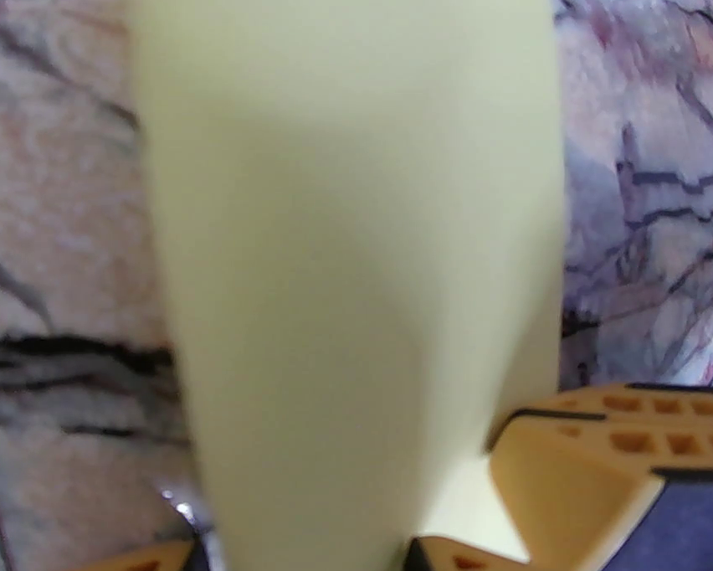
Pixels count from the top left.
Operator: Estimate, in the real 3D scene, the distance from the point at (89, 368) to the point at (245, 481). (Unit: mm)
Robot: 32 millimeters
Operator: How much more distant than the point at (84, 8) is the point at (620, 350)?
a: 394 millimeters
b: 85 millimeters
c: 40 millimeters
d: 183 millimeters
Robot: b
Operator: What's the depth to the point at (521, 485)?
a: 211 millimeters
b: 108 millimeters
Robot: b
